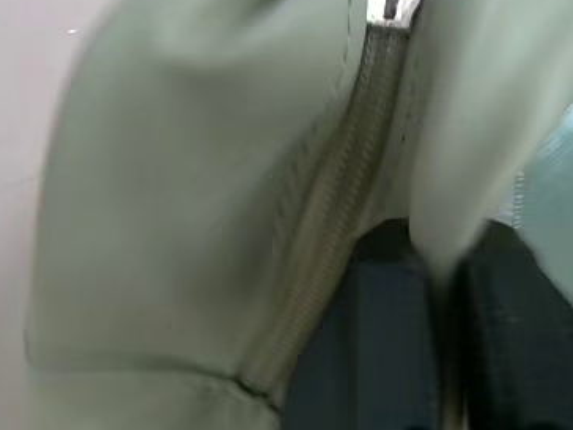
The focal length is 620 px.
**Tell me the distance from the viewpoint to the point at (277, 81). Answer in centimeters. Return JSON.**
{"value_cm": 9.0}

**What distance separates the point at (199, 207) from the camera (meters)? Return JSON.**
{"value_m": 0.102}

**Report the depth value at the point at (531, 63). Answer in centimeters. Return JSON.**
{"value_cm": 8.0}

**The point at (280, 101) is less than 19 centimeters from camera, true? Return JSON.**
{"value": true}

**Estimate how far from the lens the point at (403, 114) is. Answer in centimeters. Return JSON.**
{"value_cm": 8.9}

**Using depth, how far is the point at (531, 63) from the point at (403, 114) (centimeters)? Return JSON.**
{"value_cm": 1.9}

